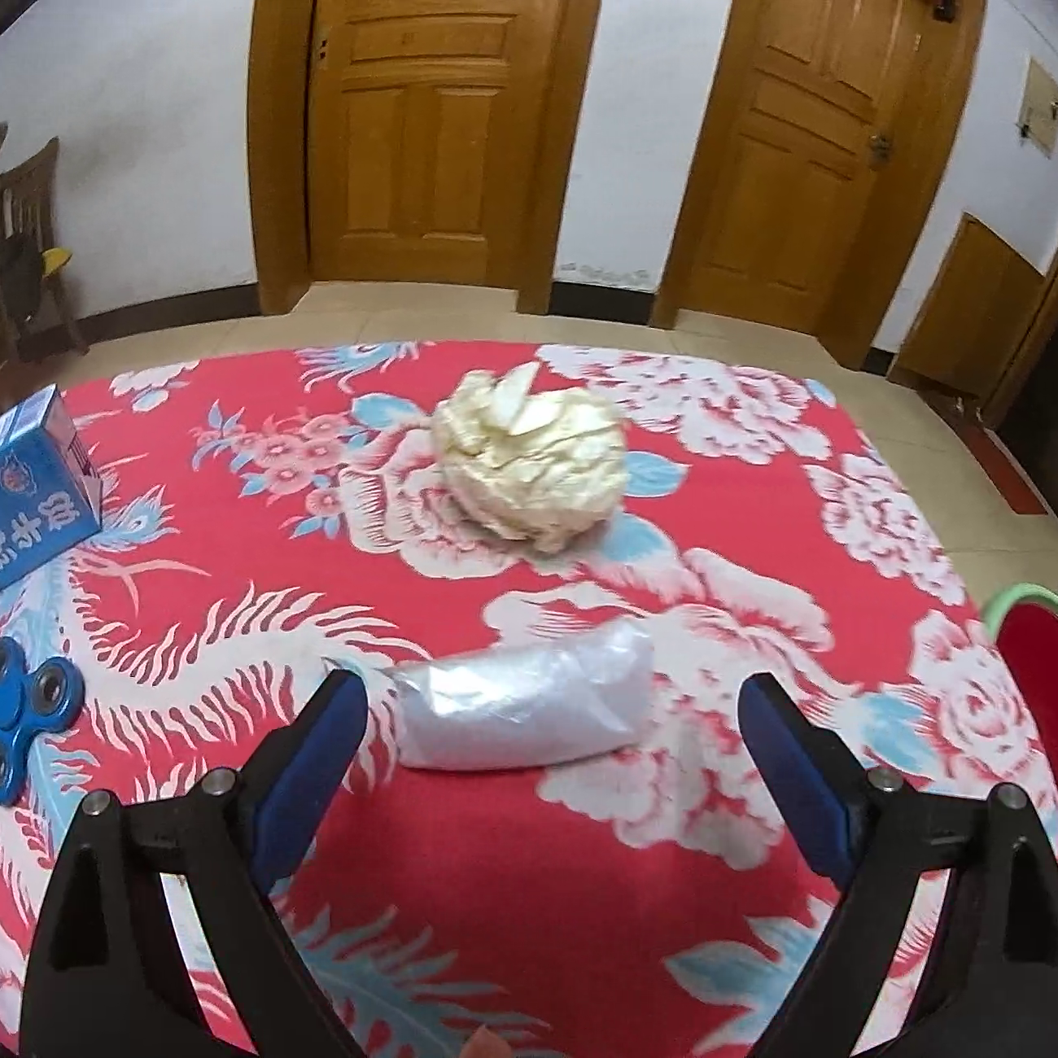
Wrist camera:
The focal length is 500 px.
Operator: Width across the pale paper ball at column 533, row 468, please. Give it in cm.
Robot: Around 7.0 cm across.
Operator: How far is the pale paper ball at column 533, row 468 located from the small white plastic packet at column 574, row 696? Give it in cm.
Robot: Roughly 7.2 cm in a straight line.
